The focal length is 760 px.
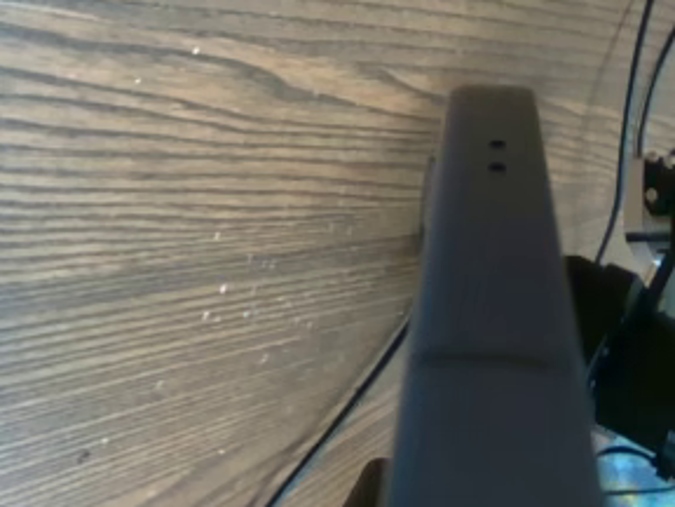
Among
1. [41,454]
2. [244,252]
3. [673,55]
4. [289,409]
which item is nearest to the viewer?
[41,454]

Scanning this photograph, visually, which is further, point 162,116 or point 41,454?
point 41,454

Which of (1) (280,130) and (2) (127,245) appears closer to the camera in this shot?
(2) (127,245)

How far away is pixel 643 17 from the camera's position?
0.438 meters

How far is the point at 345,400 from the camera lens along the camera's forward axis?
0.374 m

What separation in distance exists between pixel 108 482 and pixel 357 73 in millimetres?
166

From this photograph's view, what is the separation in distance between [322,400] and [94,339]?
0.463 feet

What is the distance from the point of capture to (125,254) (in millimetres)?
234

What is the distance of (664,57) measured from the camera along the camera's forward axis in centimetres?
50.0

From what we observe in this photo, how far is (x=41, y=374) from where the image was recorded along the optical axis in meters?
0.231

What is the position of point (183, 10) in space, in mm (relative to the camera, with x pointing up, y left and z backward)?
(66, 41, -210)

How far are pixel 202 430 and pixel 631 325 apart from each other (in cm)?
17.7

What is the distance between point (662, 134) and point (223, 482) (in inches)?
17.30

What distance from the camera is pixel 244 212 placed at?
0.263m

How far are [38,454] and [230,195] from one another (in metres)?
0.097

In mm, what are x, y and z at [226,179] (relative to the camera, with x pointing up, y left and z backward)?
(24, 35, -250)

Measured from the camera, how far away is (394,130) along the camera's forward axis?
30.6 centimetres

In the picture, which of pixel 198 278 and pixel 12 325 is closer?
pixel 12 325

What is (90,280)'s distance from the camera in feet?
0.752

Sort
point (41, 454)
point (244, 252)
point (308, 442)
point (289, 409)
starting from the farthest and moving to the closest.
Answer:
point (308, 442) → point (289, 409) → point (244, 252) → point (41, 454)

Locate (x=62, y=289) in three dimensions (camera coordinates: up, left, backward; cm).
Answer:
(-1.0, 7.6, -22.3)

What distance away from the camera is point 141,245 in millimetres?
237

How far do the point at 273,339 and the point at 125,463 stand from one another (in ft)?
0.228
